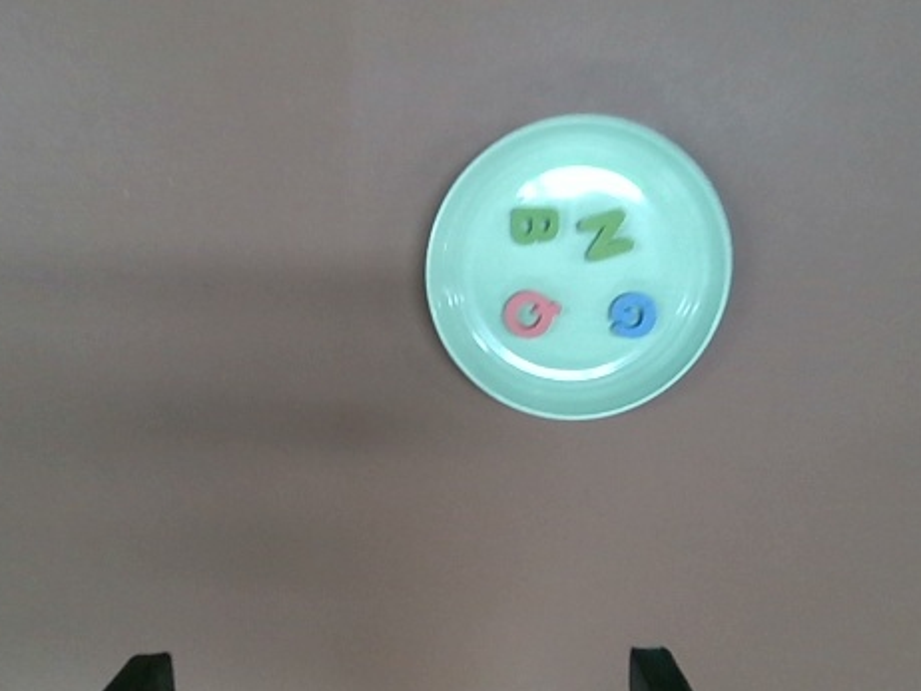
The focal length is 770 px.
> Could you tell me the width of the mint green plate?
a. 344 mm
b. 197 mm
b
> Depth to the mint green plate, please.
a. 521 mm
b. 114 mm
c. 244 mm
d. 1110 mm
a
